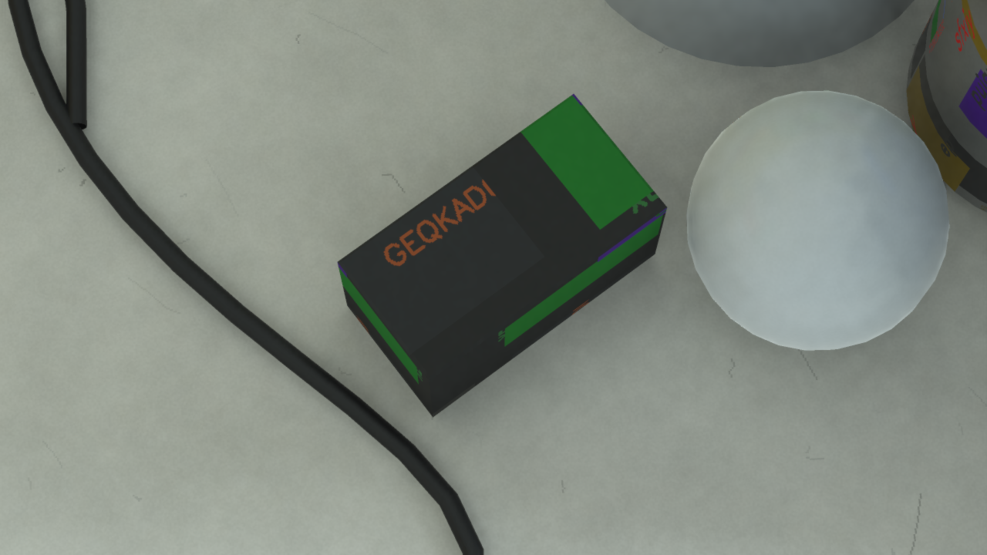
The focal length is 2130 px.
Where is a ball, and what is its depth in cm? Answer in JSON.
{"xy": [817, 220], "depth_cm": 51.4}
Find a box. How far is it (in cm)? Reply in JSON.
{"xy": [503, 254], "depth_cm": 53.5}
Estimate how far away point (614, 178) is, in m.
0.541
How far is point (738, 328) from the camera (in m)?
0.573
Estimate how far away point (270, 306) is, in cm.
57.5
